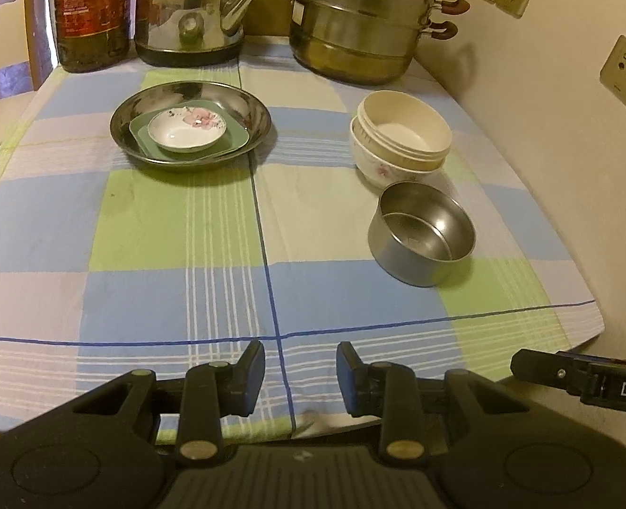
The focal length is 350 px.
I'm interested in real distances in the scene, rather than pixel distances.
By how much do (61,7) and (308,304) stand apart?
0.658 m

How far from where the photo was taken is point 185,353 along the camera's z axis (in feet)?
0.877

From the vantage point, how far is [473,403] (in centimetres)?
7.3

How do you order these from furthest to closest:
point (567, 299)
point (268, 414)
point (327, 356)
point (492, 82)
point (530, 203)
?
point (492, 82)
point (530, 203)
point (567, 299)
point (327, 356)
point (268, 414)

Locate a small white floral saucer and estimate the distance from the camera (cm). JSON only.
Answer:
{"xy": [186, 128], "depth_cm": 43.7}

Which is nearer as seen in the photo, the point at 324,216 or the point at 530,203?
the point at 324,216

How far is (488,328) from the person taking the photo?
338mm

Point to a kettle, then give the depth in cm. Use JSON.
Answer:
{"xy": [190, 15], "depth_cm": 48.9}

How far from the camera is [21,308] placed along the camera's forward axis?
0.801ft

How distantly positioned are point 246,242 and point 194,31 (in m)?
0.445

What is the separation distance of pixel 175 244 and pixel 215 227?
46 millimetres

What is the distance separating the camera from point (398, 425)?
68 mm

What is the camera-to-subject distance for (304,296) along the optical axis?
12.73 inches

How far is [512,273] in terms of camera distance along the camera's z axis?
0.397 m

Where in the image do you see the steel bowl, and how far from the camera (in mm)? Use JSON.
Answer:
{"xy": [422, 233], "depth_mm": 401}

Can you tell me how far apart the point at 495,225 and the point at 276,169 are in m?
0.307

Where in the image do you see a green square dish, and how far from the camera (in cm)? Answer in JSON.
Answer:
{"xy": [235, 138], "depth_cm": 43.9}

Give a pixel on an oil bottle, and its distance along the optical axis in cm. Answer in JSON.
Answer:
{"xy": [91, 15], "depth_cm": 42.0}

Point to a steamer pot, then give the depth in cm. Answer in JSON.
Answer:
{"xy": [358, 25], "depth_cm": 50.9}

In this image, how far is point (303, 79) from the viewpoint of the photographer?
0.591 meters

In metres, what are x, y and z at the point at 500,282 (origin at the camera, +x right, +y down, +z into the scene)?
(0.228, 0.032, 0.383)

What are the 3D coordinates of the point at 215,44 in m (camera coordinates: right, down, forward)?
(-0.176, -0.389, 0.549)

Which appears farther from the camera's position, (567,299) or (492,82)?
(492,82)
